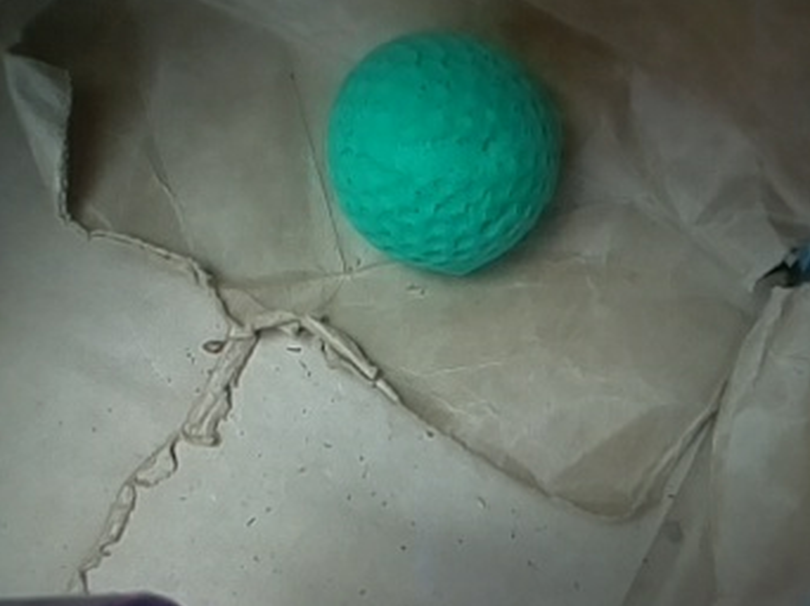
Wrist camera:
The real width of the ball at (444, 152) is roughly 39 mm.
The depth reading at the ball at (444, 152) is 121 mm.
